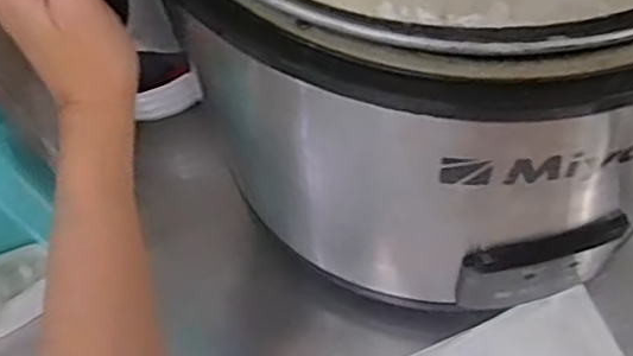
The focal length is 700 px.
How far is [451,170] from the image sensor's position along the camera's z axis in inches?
12.87

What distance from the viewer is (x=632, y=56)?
283 mm

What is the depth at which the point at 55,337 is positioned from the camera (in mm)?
312

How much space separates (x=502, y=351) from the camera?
0.507m

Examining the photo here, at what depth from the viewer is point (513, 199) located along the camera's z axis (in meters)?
0.460

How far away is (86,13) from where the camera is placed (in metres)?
0.336

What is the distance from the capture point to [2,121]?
1.515ft
